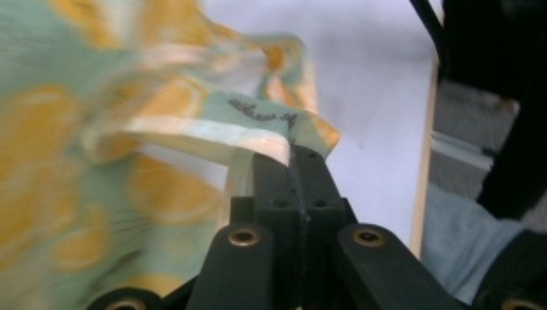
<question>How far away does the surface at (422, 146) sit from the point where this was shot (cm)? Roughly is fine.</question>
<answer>around 26 centimetres</answer>
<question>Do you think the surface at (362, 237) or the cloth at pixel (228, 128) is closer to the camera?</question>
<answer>the surface at (362, 237)</answer>
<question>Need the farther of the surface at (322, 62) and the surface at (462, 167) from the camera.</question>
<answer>the surface at (462, 167)</answer>
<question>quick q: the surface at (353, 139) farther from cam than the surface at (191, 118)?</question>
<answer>yes</answer>
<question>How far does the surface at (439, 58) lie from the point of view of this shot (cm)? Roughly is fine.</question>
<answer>around 33 centimetres</answer>
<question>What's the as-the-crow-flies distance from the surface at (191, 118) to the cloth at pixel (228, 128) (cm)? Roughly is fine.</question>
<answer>around 2 centimetres</answer>
